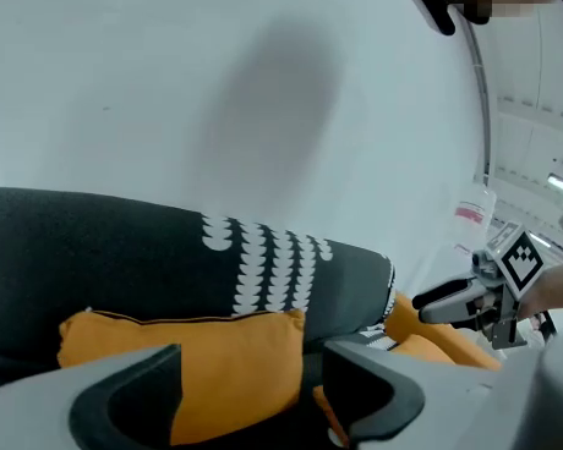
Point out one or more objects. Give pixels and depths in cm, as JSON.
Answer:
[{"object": "cushion", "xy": [200, 363], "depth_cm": 15.9}]

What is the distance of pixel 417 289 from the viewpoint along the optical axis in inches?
44.73

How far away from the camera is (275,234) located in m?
0.354

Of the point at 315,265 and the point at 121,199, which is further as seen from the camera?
the point at 315,265

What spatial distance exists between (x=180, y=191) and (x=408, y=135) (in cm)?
73.4

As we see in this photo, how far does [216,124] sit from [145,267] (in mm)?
240

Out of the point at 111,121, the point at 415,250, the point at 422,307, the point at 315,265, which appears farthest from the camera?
the point at 415,250

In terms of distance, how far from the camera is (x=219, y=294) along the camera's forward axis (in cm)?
26.4

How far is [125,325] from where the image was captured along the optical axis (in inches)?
5.50

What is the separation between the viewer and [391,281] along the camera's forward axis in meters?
0.688

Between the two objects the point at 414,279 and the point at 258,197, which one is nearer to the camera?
the point at 258,197

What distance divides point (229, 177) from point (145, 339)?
270 millimetres

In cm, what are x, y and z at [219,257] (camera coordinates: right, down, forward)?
(-9.3, 4.8, 26.7)

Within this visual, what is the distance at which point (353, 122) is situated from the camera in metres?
0.427

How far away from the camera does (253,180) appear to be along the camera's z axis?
1.108ft

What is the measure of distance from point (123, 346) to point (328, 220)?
1.564 feet

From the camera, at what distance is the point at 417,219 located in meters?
0.859

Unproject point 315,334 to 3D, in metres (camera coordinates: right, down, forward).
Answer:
(0.091, 0.269, 0.411)
